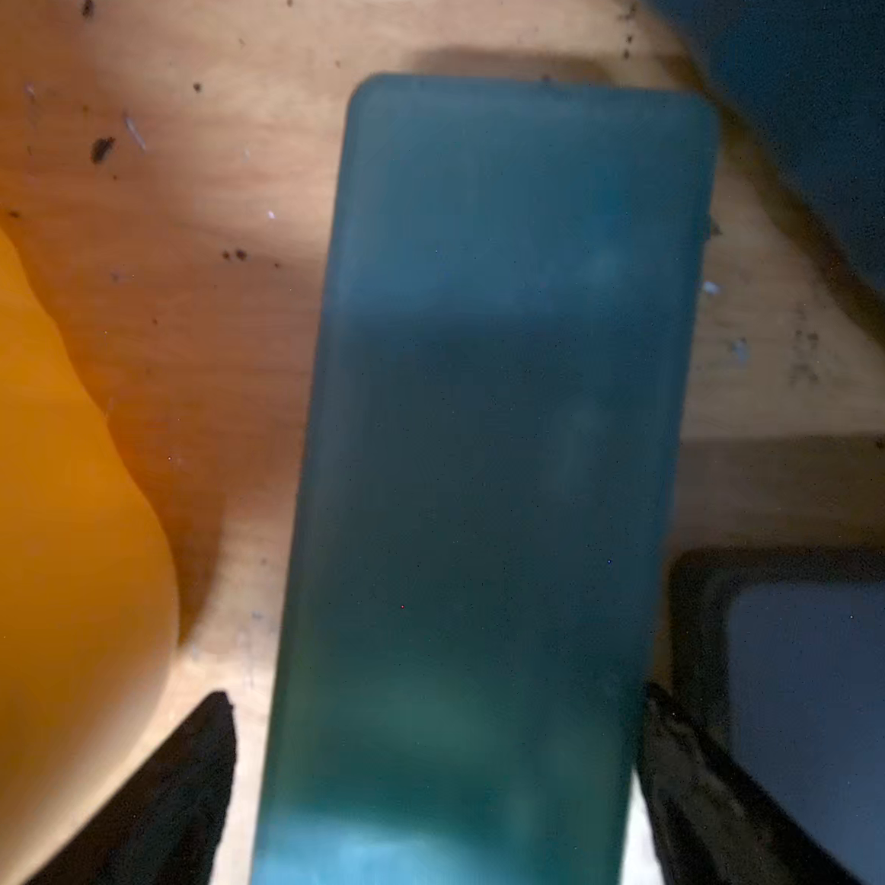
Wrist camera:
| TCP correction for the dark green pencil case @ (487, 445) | Right: 0.6 centimeters, up: 4.5 centimeters |
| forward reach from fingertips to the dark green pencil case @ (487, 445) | 1.6 centimeters |
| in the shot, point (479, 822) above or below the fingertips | Below |
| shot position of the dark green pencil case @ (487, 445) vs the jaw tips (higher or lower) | Higher |
